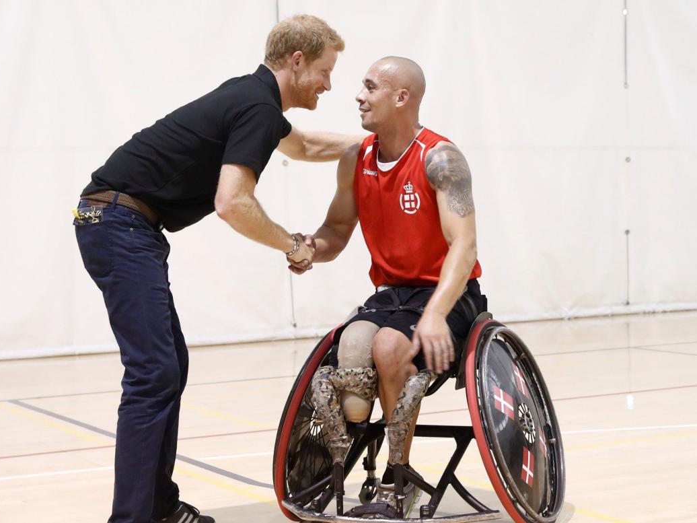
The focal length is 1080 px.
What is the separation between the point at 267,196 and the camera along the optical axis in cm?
738

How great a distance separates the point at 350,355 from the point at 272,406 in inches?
91.0

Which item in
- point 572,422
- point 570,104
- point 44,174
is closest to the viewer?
point 572,422

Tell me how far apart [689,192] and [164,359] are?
7056 millimetres

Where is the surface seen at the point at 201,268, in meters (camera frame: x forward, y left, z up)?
(7.23, 0.99, -0.05)

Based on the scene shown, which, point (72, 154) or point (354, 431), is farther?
point (72, 154)

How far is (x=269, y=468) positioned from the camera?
3672 millimetres

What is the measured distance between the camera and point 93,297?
6961 millimetres

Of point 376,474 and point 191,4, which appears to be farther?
point 191,4

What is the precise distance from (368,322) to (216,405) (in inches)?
94.4

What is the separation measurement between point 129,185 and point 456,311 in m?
0.91

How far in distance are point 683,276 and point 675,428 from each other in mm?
5043

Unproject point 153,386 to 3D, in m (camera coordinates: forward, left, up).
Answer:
(2.65, 0.48, -0.31)

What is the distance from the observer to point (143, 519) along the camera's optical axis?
2.62 meters

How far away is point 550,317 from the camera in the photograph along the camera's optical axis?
842 cm

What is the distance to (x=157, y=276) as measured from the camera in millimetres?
2741

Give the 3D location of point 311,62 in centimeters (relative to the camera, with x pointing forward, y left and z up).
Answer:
(292, 10, 54)

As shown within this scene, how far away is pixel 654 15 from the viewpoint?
28.2ft

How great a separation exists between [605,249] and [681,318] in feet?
2.57

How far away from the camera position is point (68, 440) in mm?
4251

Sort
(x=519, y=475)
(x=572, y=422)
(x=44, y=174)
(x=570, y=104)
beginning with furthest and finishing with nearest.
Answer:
1. (x=570, y=104)
2. (x=44, y=174)
3. (x=572, y=422)
4. (x=519, y=475)

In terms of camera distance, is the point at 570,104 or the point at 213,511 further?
the point at 570,104

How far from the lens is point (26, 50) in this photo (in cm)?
674
